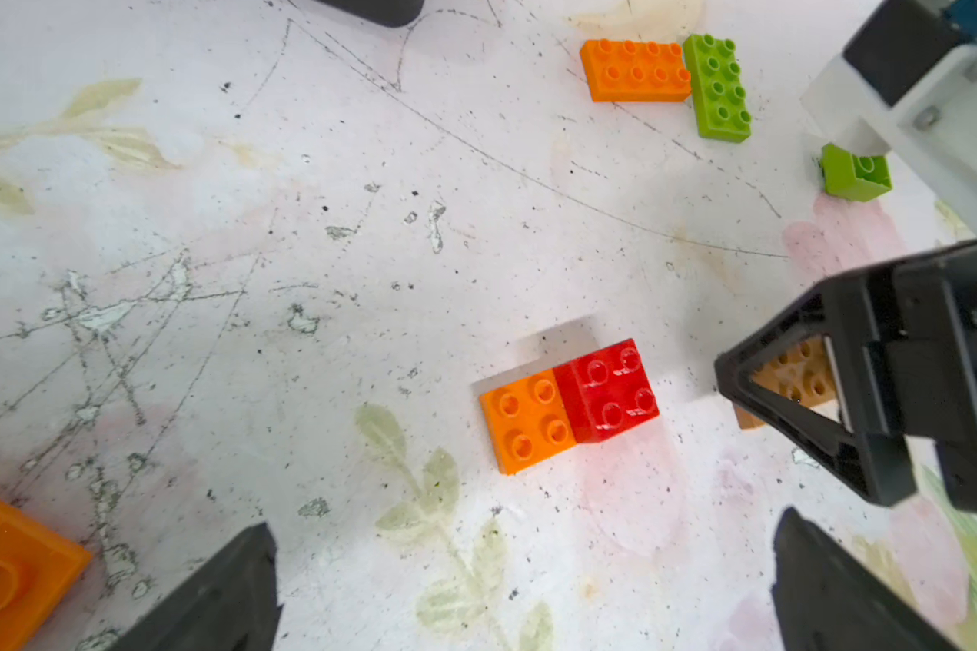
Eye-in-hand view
Claim one: the green square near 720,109 sits left of the orange brick near 526,416. Claim two: the green square sits right of the orange brick near 526,416. Which claim is false, the first claim or the second claim?
the first claim
In a left-to-right scan of the image, is the green square met after or before the midpoint?
after
